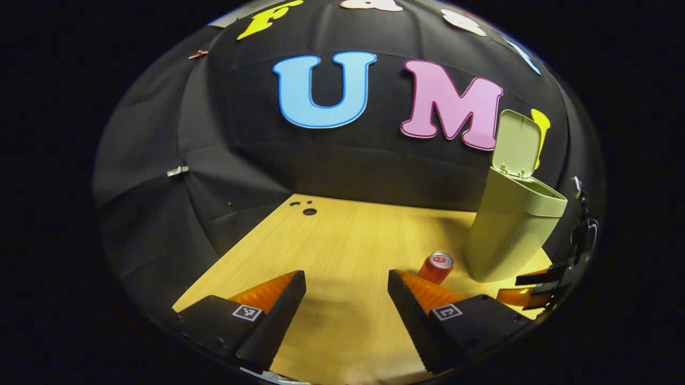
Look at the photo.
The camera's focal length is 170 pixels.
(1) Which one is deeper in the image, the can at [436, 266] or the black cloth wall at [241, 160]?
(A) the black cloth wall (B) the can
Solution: (A) the black cloth wall
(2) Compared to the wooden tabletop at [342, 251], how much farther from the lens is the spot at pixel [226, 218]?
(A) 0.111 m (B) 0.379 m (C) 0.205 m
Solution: (C) 0.205 m
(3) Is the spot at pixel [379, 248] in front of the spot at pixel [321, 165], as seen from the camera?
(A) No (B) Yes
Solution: (B) Yes
